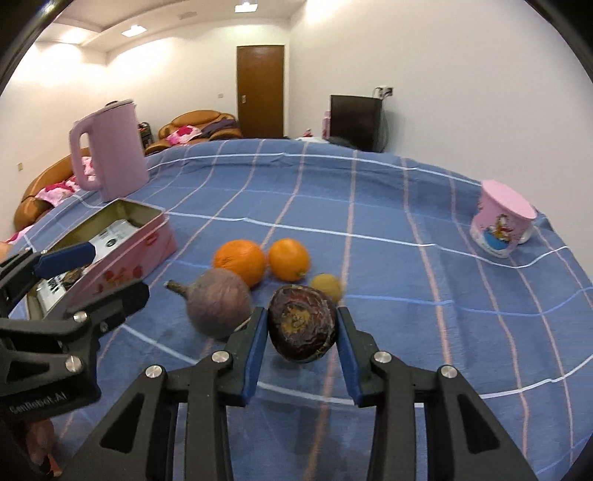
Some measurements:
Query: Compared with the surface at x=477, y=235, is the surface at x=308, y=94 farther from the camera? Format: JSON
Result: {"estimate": true}
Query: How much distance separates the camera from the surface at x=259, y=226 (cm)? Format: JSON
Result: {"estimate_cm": 27.1}
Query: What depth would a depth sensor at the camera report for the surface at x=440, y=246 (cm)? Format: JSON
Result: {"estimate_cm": 24.3}
